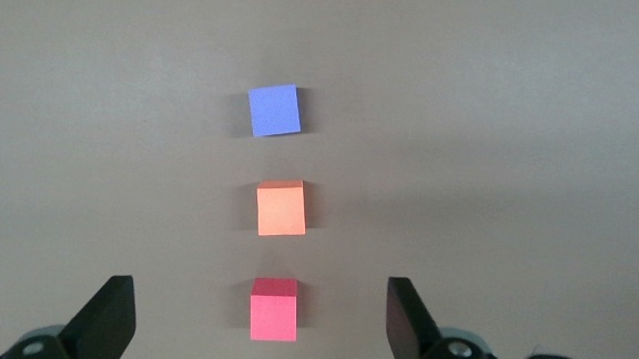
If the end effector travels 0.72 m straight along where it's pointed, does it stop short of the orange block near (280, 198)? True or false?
False
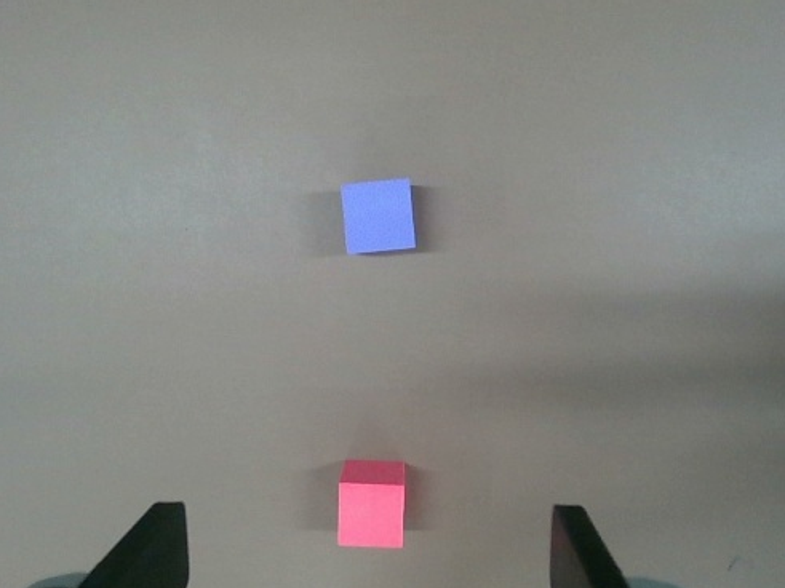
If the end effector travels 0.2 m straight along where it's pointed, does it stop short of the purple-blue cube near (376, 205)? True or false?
True
